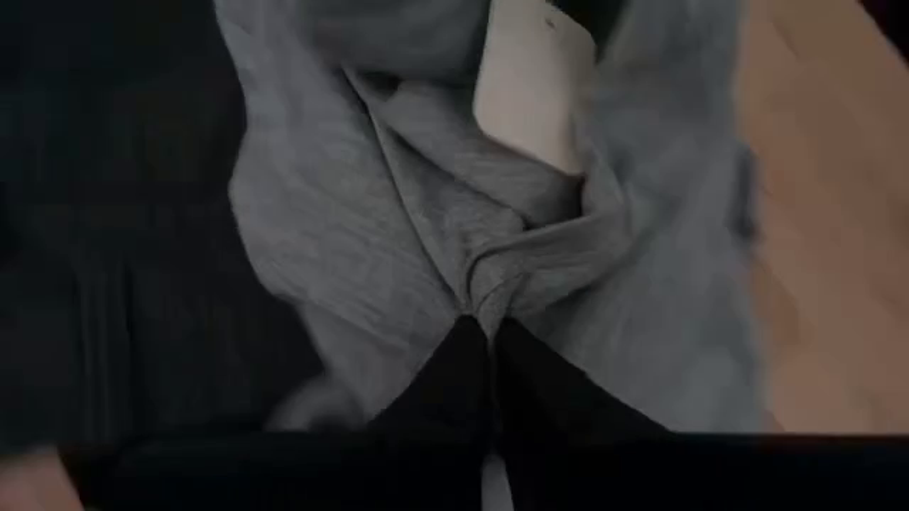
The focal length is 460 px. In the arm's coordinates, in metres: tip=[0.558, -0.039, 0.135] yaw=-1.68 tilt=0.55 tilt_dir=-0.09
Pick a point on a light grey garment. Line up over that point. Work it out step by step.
Light grey garment: pixel (412, 213)
Going straight down, the gripper lands at: (481, 347)
Offset right in the picture ≈ -0.026 m
Offset up in the picture ≈ 0.043 m
Picture right, in the arm's axes = (cos(yaw), sin(yaw)) = (cos(-1.68), sin(-1.68)) = (-0.109, -0.994)
Picture up, in the arm's axes = (-sin(yaw), cos(yaw)) = (0.994, -0.109)
Move = offset right · picture right + offset up · picture up = -0.026 · (-0.109, -0.994) + 0.043 · (0.994, -0.109) = (0.046, 0.021) m
Target = tip + move = (0.558, -0.039) + (0.046, 0.021) = (0.604, -0.018) m
Length of the move = √(0.046² + 0.021²) = 0.051 m
Lined up before the move (within 0.02 m)? 0.051 ≥ 0.02, so no
